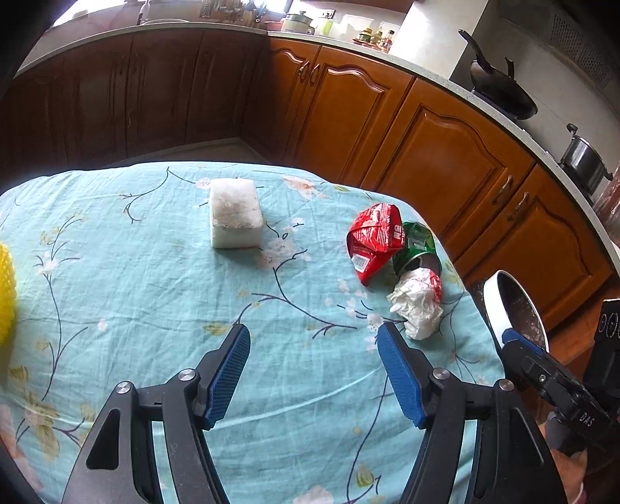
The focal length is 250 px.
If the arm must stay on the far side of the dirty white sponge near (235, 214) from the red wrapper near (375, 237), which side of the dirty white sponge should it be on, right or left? left
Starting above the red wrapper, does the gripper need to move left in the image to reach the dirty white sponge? yes
